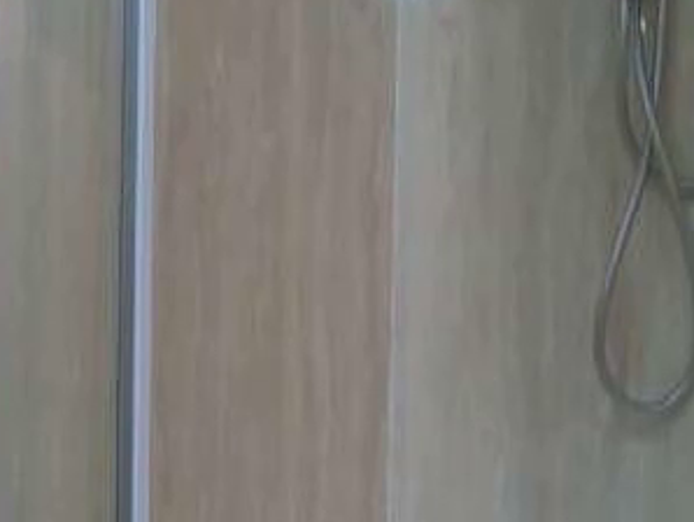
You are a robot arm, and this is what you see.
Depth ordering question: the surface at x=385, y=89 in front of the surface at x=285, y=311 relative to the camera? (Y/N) N
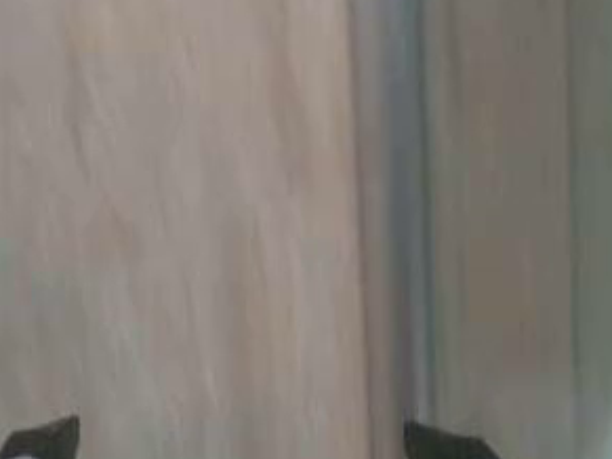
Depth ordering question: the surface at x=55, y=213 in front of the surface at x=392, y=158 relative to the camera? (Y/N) Y
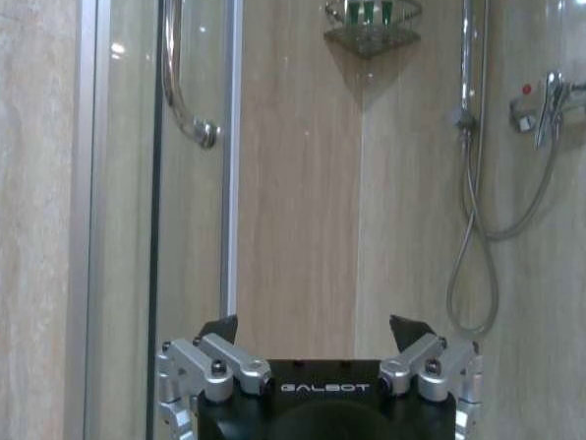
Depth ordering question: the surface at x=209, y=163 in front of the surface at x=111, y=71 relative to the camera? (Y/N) N
